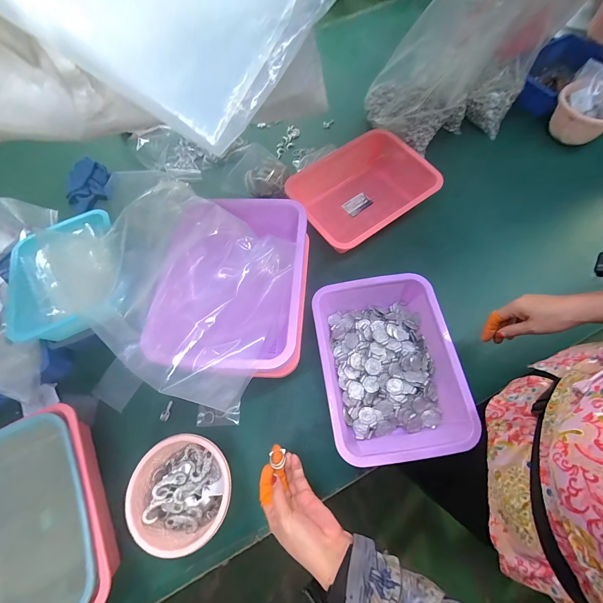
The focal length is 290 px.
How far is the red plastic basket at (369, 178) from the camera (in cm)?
70.4
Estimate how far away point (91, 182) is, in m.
0.738
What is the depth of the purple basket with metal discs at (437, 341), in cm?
54.0
